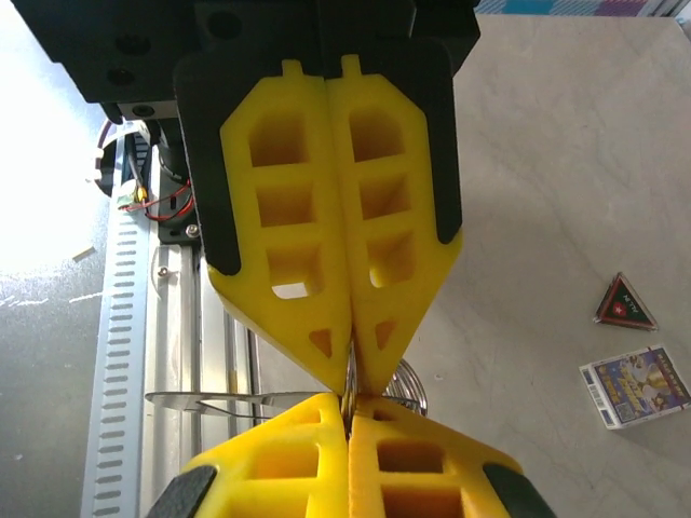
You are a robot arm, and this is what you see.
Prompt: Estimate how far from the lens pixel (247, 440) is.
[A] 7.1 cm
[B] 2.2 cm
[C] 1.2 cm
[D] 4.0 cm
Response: [A] 7.1 cm

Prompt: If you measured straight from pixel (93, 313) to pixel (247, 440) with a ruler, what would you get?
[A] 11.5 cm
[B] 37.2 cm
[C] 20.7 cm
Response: [B] 37.2 cm

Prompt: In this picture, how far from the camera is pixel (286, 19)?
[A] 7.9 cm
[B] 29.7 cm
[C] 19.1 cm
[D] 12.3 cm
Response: [A] 7.9 cm

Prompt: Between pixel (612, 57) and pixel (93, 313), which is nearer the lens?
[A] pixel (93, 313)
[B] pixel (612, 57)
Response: [A] pixel (93, 313)

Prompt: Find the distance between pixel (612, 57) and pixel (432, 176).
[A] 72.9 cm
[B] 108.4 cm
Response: [A] 72.9 cm

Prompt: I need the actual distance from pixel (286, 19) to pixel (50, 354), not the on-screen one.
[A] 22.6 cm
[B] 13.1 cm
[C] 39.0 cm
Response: [C] 39.0 cm

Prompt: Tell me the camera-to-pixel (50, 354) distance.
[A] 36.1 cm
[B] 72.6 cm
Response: [A] 36.1 cm

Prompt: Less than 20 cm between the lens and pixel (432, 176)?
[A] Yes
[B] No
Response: [A] Yes

